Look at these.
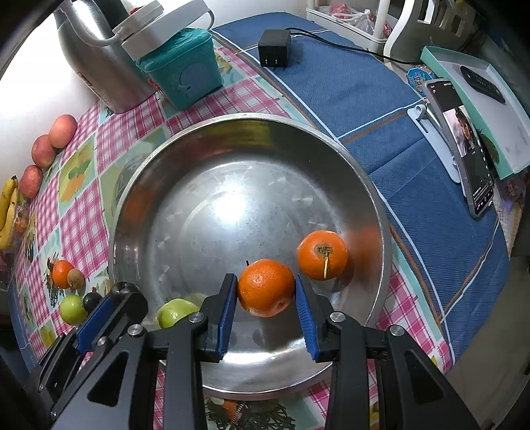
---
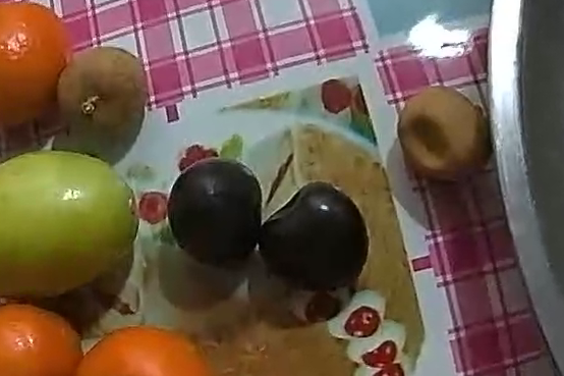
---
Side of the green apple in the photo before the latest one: left.
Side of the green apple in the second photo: left.
